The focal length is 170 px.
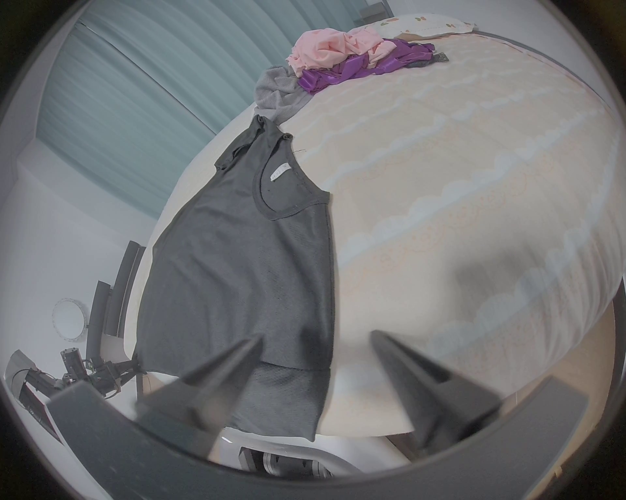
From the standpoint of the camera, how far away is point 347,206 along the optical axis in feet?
0.44

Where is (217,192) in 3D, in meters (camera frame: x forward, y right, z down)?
(0.295, -0.186, -0.112)

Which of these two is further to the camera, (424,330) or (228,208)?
(228,208)

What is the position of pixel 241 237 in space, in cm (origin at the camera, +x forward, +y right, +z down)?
(19.1, -8.4, -1.5)

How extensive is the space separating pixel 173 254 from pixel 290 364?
1.226 ft

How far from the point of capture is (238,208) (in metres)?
0.22

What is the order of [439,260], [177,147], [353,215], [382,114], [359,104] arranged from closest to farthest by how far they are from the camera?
1. [439,260]
2. [353,215]
3. [382,114]
4. [359,104]
5. [177,147]

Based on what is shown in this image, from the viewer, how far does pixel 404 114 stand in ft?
0.48

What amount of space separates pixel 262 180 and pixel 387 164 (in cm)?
16.7

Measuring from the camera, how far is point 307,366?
0.303ft

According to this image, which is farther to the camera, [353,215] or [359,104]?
[359,104]

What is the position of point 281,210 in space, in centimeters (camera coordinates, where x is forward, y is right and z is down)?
(17.5, -3.3, -4.2)

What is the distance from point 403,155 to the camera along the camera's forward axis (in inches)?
4.99

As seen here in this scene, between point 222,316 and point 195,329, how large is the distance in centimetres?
6.0

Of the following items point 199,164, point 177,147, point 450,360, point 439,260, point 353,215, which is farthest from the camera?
point 177,147

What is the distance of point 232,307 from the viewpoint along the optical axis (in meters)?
0.15

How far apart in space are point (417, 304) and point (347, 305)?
0.04 m

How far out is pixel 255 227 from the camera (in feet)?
0.61

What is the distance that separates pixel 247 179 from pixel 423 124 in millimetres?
245

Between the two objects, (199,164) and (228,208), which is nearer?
(228,208)

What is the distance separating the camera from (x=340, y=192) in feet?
0.47

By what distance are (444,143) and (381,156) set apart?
6.0 centimetres

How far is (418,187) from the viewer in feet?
0.36
